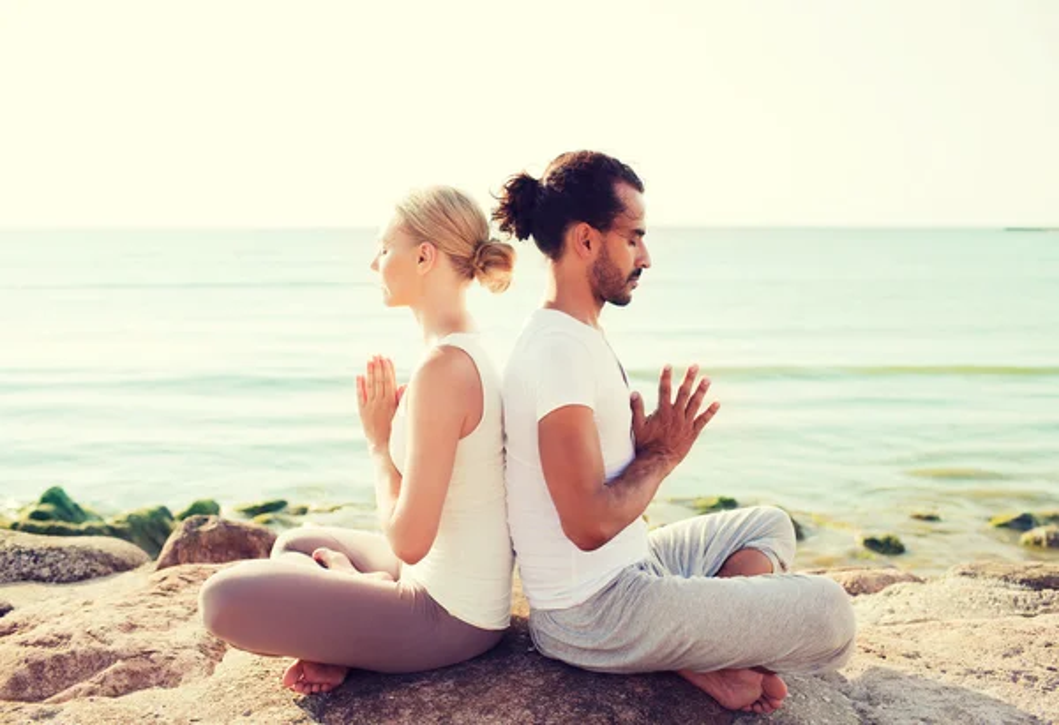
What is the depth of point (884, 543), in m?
9.289
